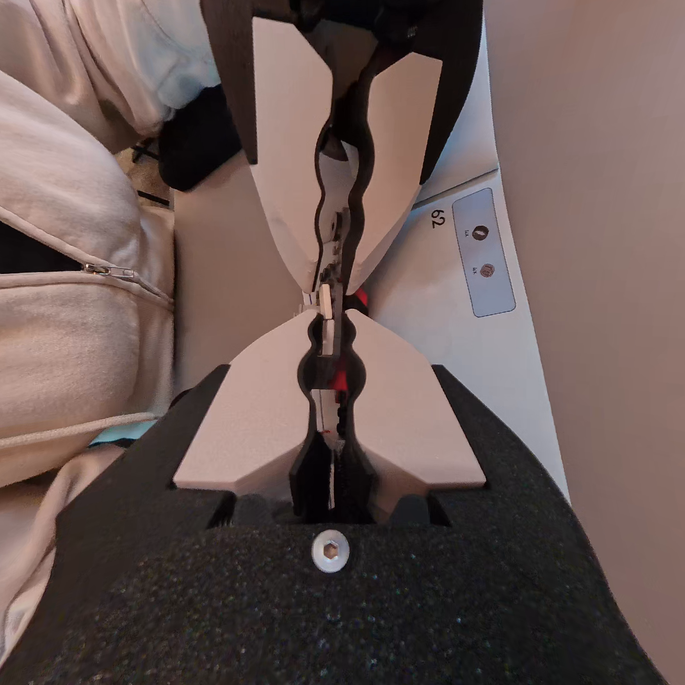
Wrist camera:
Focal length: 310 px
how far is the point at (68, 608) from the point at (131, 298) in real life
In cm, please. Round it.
25 cm
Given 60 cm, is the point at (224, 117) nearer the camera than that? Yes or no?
yes
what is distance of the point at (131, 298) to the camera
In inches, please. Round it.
10 in
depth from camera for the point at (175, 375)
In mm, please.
324 mm
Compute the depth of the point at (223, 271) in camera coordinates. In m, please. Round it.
0.27 m
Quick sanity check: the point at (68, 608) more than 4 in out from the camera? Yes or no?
no
